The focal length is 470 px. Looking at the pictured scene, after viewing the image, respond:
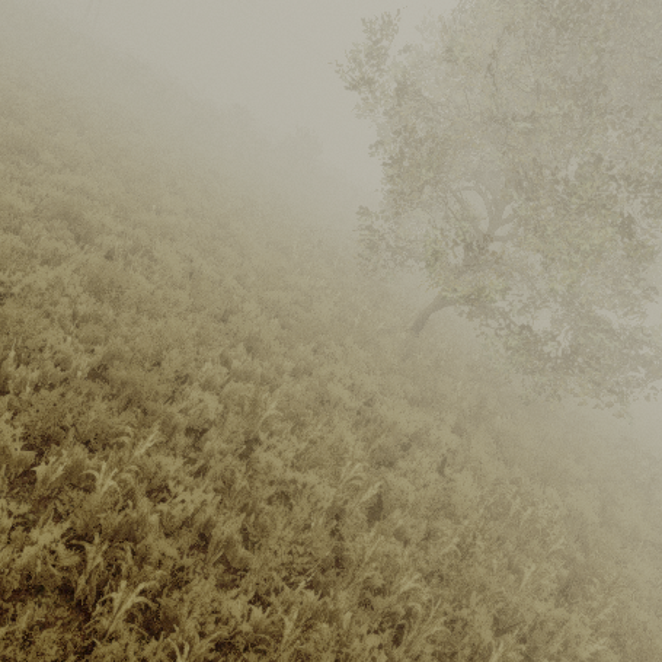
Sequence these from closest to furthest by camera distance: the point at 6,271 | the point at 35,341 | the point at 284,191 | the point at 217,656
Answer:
the point at 217,656 → the point at 35,341 → the point at 6,271 → the point at 284,191

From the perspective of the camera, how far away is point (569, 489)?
29.1ft

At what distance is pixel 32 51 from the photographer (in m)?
21.3

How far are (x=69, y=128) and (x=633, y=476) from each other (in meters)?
18.0

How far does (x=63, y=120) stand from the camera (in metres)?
13.3

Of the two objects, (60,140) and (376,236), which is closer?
(60,140)

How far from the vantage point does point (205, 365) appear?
653cm

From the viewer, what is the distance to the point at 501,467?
8.46m

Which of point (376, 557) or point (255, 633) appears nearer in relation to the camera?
point (255, 633)

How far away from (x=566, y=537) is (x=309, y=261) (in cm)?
901

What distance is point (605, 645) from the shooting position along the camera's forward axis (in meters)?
5.30

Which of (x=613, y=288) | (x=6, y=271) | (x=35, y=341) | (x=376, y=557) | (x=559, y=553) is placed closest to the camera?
(x=376, y=557)

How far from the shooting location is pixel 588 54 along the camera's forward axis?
7159 mm

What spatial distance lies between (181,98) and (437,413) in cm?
2825

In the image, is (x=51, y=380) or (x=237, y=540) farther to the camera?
(x=51, y=380)

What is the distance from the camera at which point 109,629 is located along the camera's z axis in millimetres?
3590

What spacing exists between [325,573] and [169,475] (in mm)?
1845

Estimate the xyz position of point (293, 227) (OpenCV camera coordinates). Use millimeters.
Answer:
(-1322, -3803, 16751)

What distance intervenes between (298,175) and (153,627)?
97.5 ft

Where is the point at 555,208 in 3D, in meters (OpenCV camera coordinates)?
(4.29, -2.35, 8.43)

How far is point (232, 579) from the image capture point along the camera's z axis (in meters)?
4.53

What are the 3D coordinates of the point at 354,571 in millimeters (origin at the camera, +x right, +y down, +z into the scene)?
(246, 2282, 4686)

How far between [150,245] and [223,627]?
724 centimetres
